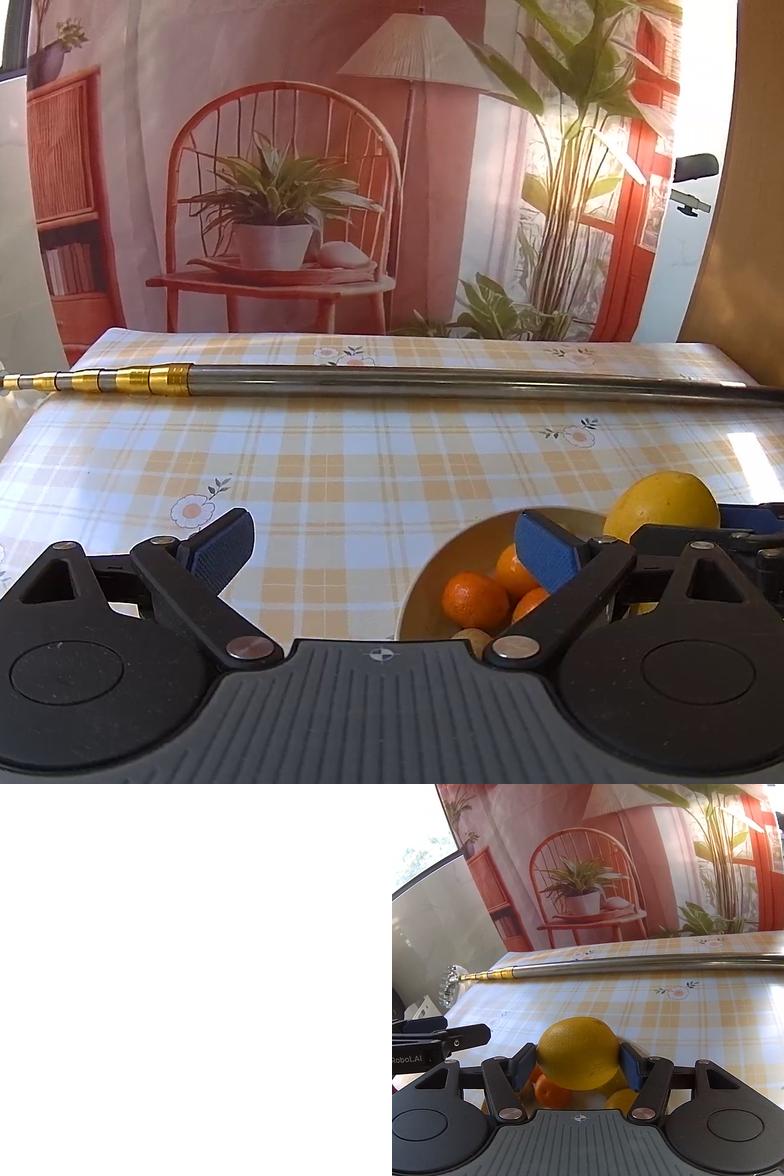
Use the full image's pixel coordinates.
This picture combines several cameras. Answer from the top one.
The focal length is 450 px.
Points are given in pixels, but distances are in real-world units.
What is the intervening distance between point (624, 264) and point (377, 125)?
20.03 inches

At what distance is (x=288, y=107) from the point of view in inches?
23.96

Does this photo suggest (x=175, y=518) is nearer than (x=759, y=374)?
Yes

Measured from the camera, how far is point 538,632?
62 mm

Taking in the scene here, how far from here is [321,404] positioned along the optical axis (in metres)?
0.39

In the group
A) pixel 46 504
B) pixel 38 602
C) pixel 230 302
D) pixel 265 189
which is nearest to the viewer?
pixel 38 602

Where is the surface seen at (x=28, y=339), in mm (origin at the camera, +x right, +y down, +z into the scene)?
(-939, -145, 887)

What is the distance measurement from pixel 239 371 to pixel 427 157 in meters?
0.50

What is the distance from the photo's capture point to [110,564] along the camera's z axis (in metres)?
0.08

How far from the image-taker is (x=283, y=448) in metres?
0.34

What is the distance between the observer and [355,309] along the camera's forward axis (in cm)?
81.5

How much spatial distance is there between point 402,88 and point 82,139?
1.912 ft

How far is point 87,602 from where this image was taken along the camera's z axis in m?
0.06

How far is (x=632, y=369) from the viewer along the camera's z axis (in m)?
0.51

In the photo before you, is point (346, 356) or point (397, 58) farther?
point (397, 58)

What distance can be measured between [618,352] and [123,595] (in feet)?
1.95

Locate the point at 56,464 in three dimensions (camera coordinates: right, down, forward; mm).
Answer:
(-277, 58, 295)
